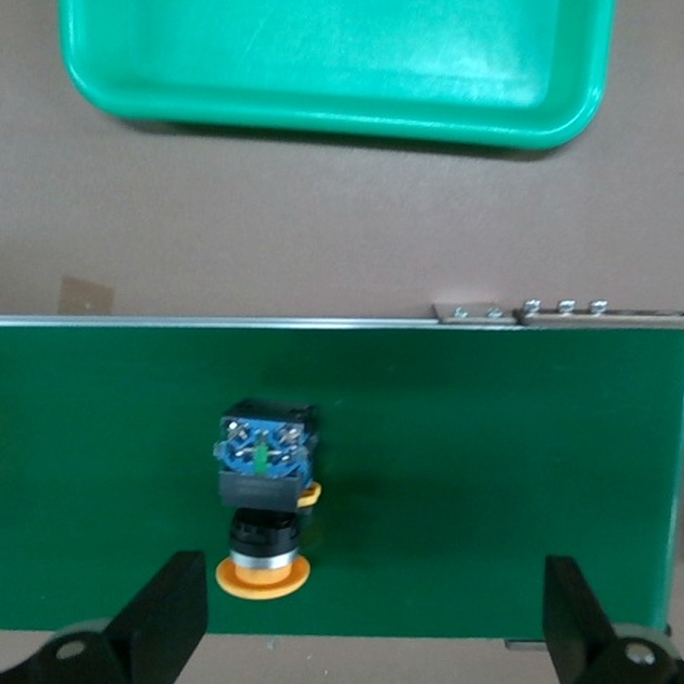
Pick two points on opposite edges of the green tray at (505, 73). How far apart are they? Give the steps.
True size: about 24.9 cm
Edges: (70, 74), (604, 74)
Size in pixels = 604 - 70 = 534 px
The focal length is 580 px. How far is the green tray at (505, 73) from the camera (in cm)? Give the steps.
Distance from the camera = focal length * true size / size in pixels = 580 * 24.9 / 534 = 27.0 cm
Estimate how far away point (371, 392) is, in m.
0.248
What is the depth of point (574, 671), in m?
0.116
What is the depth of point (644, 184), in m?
0.295
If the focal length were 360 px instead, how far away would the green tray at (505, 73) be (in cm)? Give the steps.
Distance from the camera = focal length * true size / size in pixels = 360 * 24.9 / 534 = 16.8 cm
